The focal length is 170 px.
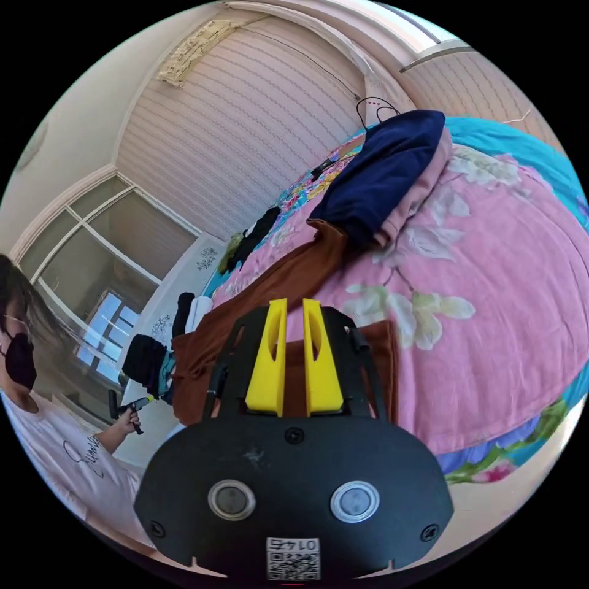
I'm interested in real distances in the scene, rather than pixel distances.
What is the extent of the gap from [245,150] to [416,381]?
1.886m

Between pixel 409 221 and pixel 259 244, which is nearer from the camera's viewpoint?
pixel 409 221

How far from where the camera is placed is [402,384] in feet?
0.384

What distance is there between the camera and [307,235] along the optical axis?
43.6cm

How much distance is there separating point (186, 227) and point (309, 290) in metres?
2.234

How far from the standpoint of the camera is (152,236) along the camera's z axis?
4.941ft

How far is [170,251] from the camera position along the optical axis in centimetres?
164.1

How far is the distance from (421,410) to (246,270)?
0.703 m

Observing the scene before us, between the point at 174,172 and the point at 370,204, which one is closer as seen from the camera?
the point at 370,204

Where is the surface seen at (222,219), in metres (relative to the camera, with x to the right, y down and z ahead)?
(-0.850, -0.953, 1.757)

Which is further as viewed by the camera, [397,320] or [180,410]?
[180,410]

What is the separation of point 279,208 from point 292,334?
40.52 inches

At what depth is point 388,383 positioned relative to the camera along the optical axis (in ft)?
0.407

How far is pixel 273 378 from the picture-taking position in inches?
2.68

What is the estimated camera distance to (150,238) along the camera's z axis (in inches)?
58.15

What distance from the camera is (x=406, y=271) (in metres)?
0.165

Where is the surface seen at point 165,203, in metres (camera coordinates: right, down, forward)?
(-1.590, -1.203, 1.545)

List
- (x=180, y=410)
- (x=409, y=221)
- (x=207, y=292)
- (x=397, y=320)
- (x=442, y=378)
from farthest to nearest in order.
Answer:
(x=207, y=292) → (x=180, y=410) → (x=409, y=221) → (x=397, y=320) → (x=442, y=378)

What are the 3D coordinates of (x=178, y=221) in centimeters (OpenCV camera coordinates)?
(-144.9, -98.9, 170.9)

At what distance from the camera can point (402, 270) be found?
0.170 m

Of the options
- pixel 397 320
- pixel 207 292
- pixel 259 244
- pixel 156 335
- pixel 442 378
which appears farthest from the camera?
pixel 207 292

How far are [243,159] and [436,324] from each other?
1865mm

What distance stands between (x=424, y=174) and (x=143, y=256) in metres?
2.205
